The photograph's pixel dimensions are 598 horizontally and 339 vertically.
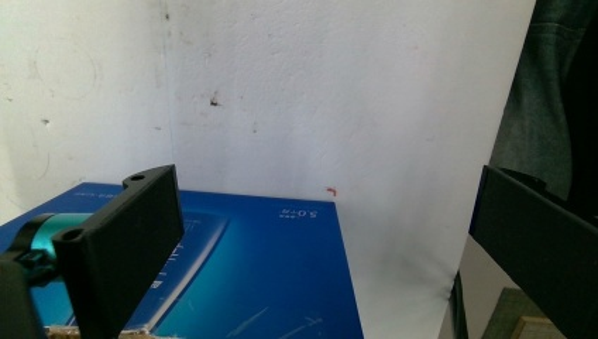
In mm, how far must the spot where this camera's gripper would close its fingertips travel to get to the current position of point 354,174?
182

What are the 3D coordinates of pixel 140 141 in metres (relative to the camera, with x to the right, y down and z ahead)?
(-0.146, -0.025, 0.280)

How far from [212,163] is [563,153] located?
0.38 meters

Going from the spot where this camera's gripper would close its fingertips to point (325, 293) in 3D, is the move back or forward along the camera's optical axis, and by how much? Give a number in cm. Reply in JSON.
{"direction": "forward", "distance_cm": 6.9}

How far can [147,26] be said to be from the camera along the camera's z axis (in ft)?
0.81

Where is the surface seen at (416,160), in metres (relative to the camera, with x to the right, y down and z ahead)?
(0.110, -0.009, 0.286)

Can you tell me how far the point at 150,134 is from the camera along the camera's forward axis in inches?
10.95

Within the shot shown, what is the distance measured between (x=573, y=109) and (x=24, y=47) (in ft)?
1.73

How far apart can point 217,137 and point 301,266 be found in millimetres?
141

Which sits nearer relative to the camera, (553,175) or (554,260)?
(554,260)

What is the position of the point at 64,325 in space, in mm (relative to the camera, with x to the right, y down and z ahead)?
(-111, 73, 143)

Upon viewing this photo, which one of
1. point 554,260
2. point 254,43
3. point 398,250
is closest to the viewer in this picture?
point 554,260

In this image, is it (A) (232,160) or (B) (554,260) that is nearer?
(B) (554,260)

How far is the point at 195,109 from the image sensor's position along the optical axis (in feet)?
0.89

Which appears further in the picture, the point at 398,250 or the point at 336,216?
the point at 398,250

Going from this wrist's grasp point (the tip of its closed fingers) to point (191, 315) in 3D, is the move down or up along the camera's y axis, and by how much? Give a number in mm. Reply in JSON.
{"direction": "down", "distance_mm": 69}

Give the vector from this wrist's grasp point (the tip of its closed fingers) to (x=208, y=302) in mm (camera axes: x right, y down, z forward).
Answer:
(-60, 66, 54)

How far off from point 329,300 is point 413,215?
0.533 feet

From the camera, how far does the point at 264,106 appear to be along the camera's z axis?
26.9cm

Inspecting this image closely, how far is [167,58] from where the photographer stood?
0.26m

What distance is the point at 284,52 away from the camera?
0.25 metres

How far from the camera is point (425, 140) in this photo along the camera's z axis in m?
0.28

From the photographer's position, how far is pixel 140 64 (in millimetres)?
257

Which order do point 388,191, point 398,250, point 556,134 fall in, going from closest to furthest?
point 388,191
point 398,250
point 556,134

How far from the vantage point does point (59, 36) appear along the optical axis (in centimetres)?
25.0

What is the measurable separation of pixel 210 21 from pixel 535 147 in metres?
0.37

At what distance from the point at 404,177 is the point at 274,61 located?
15.9 centimetres
